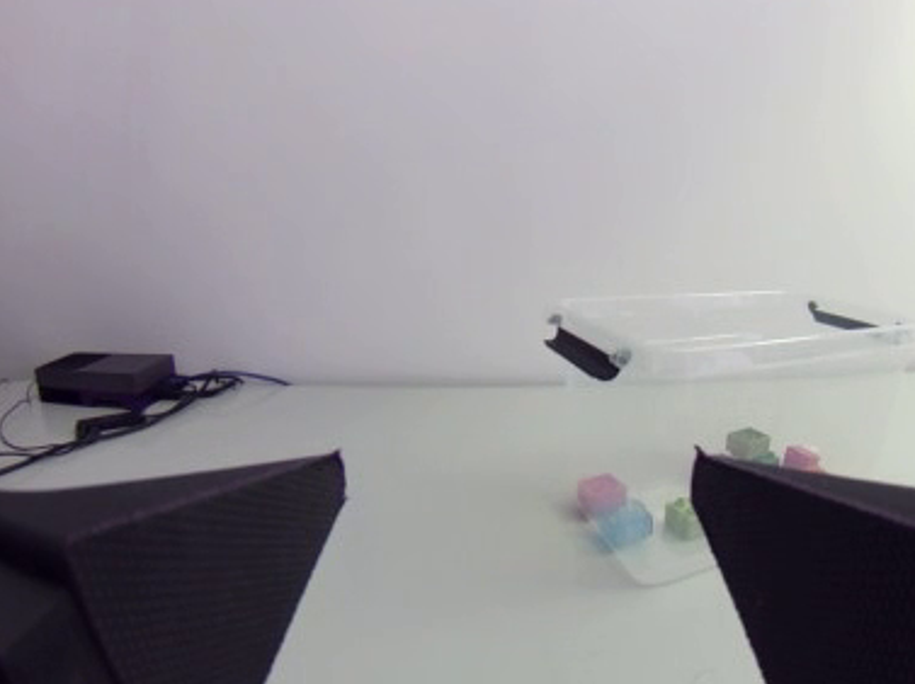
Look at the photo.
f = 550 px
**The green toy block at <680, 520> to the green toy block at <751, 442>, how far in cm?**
7.1 cm

